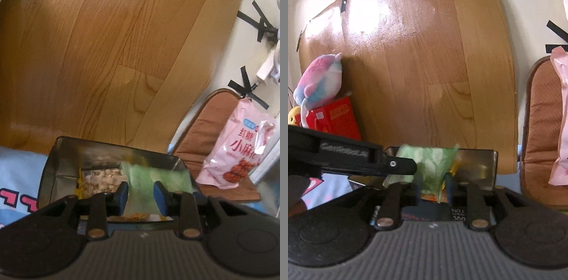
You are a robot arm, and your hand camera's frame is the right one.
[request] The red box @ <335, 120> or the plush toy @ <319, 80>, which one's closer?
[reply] plush toy
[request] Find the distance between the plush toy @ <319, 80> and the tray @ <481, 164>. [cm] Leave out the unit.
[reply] 39.3
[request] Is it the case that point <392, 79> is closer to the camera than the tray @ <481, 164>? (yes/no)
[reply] No
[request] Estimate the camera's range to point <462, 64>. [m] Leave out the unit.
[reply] 0.270
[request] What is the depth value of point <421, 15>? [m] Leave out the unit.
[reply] 0.250
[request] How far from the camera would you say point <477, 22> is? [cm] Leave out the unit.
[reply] 22.0
